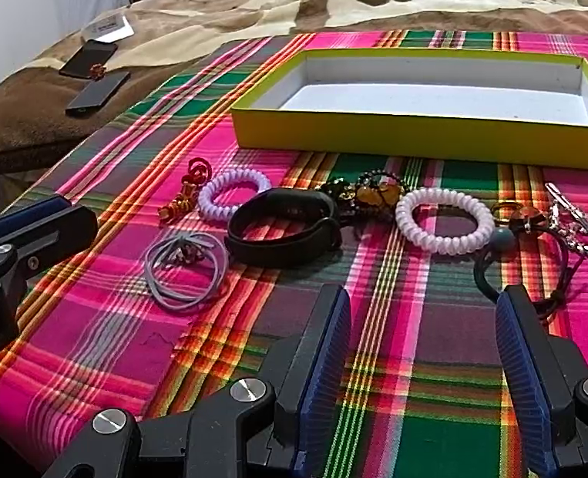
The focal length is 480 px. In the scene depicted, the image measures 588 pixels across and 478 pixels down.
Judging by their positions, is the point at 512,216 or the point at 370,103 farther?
the point at 370,103

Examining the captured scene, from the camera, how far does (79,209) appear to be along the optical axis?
0.615ft

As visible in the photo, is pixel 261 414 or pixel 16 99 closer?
pixel 261 414

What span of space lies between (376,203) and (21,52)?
1.982 meters

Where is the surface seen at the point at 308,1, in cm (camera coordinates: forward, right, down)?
(96.5, 1.2, -52.0)

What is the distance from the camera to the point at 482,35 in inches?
20.64

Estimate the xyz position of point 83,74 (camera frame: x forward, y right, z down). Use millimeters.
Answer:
(828, -429, -296)

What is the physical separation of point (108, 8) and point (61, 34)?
1.419 feet

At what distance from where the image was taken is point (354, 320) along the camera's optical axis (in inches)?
8.47

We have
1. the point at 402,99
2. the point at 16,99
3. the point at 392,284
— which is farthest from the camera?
the point at 16,99

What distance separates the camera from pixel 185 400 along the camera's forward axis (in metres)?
0.198

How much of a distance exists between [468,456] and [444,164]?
20.6 cm

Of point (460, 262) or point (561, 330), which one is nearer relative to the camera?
point (561, 330)

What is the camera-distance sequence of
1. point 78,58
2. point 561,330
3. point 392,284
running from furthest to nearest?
1. point 78,58
2. point 392,284
3. point 561,330

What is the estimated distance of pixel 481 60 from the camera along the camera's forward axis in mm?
388

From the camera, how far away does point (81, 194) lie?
36.4cm

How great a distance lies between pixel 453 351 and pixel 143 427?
0.144 meters

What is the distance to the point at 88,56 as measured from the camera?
889 mm

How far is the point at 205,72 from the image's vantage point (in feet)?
1.819

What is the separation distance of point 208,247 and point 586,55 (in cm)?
46.3

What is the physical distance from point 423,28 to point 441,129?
57.3 centimetres

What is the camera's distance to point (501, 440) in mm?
152

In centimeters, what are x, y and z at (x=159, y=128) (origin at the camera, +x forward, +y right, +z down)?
(44.0, -13.4, -10.1)
